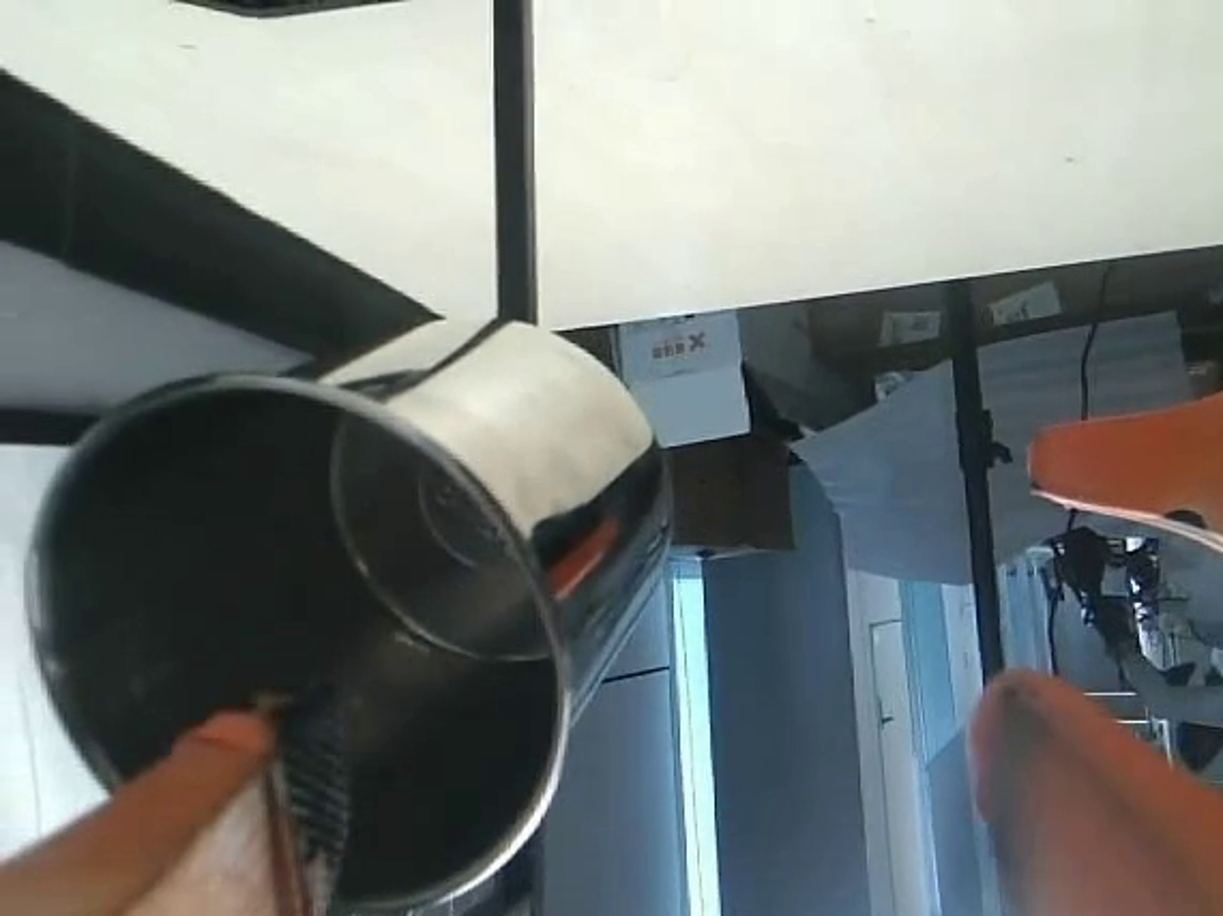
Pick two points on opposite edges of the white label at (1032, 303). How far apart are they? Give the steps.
Actual size: about 10.5 cm
Opposite edges: (992, 317), (1059, 295)
Size in pixels = sqrt((1059 - 992)^2 + (317 - 295)^2) = 71 px
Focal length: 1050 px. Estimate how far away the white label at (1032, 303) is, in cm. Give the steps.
Distance = focal length * actual size / size in pixels = 1050 * 10.5 / 71 = 155.3 cm
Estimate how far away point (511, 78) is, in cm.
33.9
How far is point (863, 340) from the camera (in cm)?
188.7
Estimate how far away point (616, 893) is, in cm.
243.6
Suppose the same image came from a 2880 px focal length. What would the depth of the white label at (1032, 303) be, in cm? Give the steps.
Distance = focal length * actual size / size in pixels = 2880 * 10.5 / 71 = 425.9 cm
